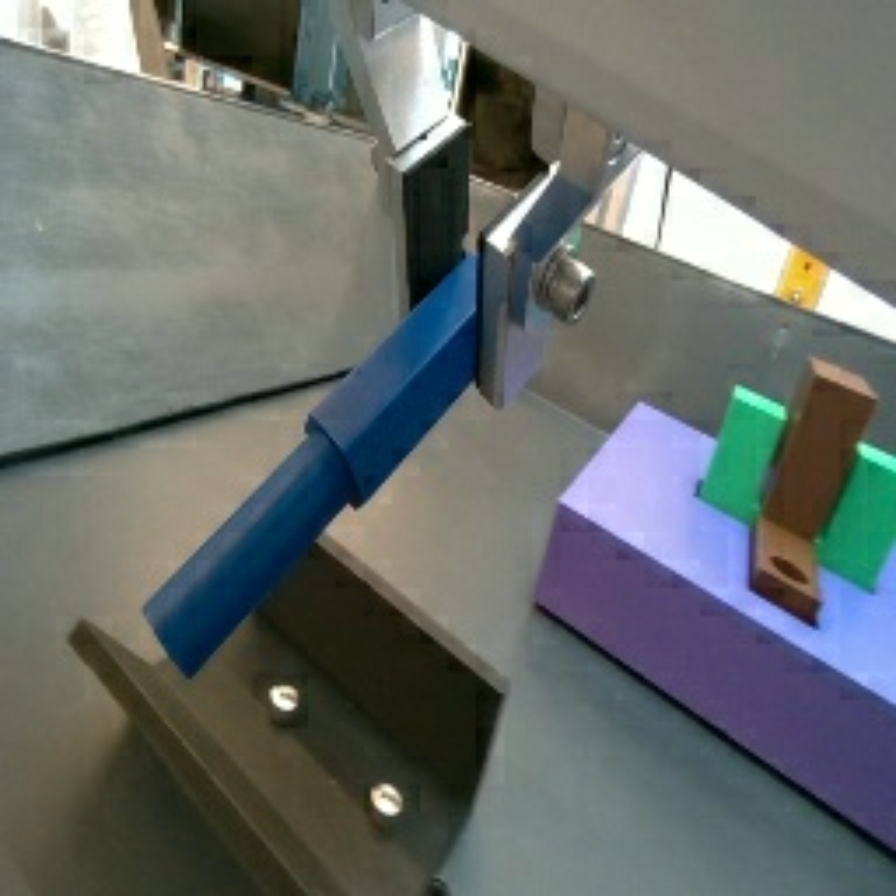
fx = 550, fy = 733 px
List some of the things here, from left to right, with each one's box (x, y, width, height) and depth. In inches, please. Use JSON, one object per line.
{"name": "dark brown channel bracket", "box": [70, 536, 438, 360], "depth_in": 8.2}
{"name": "purple block", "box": [539, 406, 357, 441], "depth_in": 11.1}
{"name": "green block", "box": [700, 385, 88, 140], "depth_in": 13.2}
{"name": "dark brown channel bracket", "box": [749, 357, 129, 269], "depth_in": 11.8}
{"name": "yellow bracket", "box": [774, 248, 56, 60], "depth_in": 20.9}
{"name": "green block", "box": [819, 444, 77, 148], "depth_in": 12.4}

